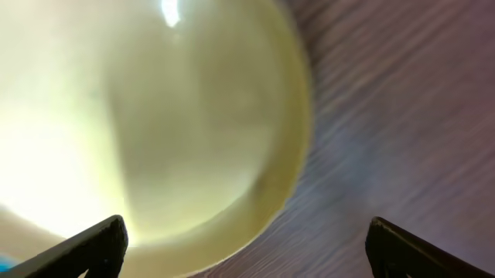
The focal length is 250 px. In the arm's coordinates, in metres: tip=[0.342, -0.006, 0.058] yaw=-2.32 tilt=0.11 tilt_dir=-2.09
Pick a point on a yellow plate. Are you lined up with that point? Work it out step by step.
Yellow plate: pixel (193, 116)
Where the gripper would land: (235, 159)
Error right in the image ≈ -0.022 m
Error up in the image ≈ 0.026 m
Image right, in the arm's axes = (cos(yaw), sin(yaw)) = (cos(-2.32), sin(-2.32)) = (-0.681, -0.732)
Image up, in the arm's axes = (-sin(yaw), cos(yaw)) = (0.732, -0.681)
Move = error right × image right + error up × image up = -0.022 × (-0.681, -0.732) + 0.026 × (0.732, -0.681) = (0.034, -0.002) m
New position = tip + move = (0.342, -0.006) + (0.034, -0.002) = (0.376, -0.008) m
Distance to move = √(0.034² + (-0.002)²) = 0.034 m
Lined up (within 0.02 m)? 0.034 ≥ 0.02, so no
